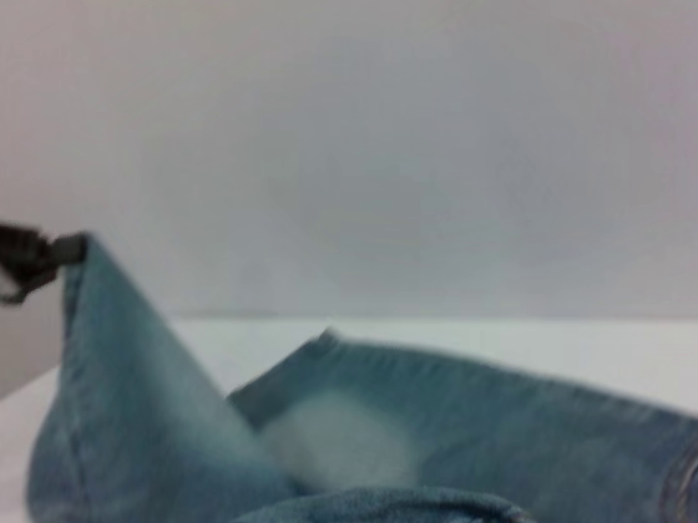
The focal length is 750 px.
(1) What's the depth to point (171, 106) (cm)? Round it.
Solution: 69 centimetres
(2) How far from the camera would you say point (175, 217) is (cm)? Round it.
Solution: 79 centimetres
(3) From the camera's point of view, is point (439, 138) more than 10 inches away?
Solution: yep
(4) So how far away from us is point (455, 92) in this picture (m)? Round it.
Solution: 0.48 metres
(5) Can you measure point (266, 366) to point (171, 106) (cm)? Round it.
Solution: 25 centimetres
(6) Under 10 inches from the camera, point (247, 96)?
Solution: nope
